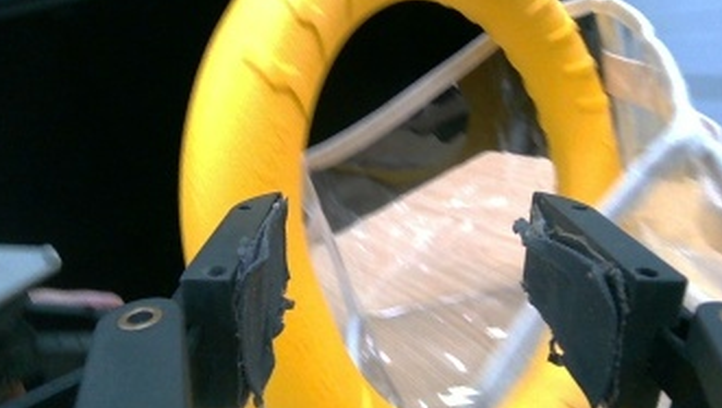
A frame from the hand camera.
> Camera distance of the surface at (x=225, y=334), in centimeters? No need to be exact. Leave out the unit.
7
> Along the viewing direction, how far away is the surface at (x=134, y=256), in centimeters? No need to be exact. Leave out the unit.
107
> Can you tell how much farther the camera is from the surface at (x=127, y=171) than from the surface at (x=7, y=75), in centimeters? No need to be exact. Leave out the unit.
15
> Given 4.9cm, is the surface at (x=212, y=389) nearer the camera than that? Return a boolean.
False
